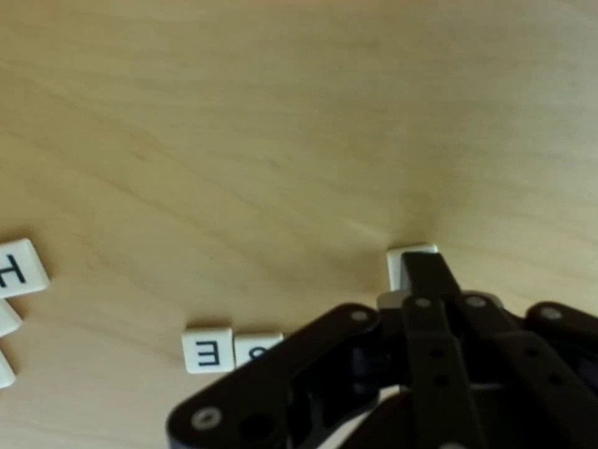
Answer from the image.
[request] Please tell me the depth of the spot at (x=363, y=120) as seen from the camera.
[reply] 15.3 cm.
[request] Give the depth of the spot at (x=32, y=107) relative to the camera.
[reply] Maybe 15.4 cm.
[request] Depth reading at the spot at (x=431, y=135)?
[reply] The spot at (x=431, y=135) sits about 15.4 cm away.
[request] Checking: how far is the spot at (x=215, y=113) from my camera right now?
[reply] About 15.3 cm.
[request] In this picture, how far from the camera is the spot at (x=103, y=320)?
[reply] 18.1 cm from the camera.
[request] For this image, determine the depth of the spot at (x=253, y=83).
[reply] The camera is 15.0 cm from the spot at (x=253, y=83).
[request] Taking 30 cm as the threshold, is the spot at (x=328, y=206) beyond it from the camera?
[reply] no
